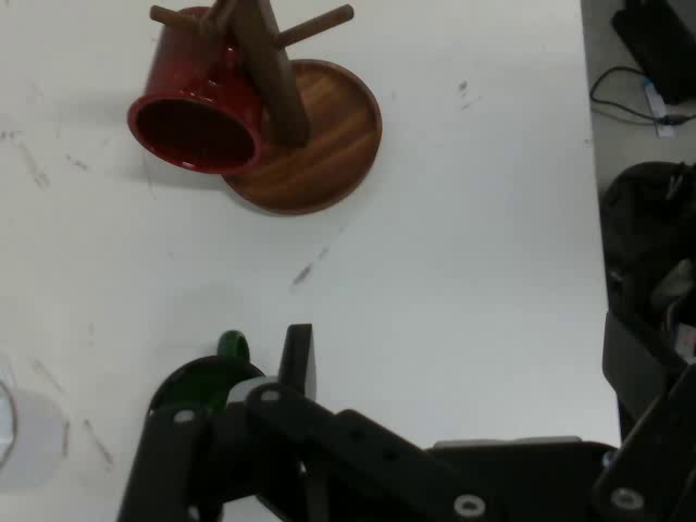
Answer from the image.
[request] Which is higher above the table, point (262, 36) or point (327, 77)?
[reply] point (262, 36)
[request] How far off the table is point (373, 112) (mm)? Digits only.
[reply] 21
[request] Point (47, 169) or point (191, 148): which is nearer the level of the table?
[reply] point (47, 169)
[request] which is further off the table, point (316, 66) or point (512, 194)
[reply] point (316, 66)
